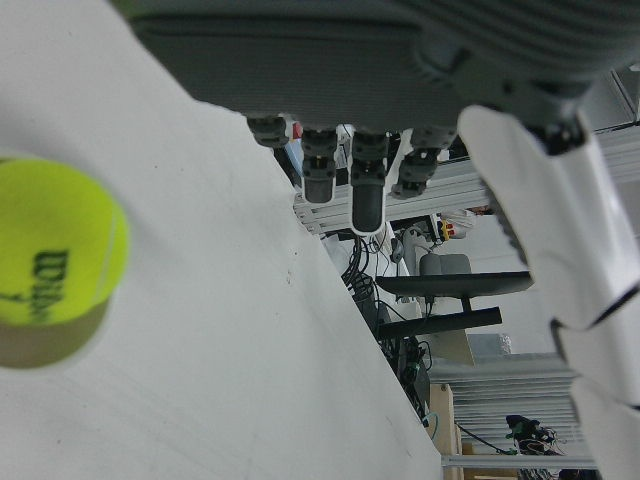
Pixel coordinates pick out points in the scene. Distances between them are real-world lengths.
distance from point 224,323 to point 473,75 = 17.7 inches
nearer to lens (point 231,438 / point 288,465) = point 231,438
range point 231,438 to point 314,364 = 9.2 inches
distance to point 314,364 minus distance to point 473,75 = 24.5 inches
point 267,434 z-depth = 21.5 inches
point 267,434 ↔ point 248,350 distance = 4.2 inches
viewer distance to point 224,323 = 19.3 inches
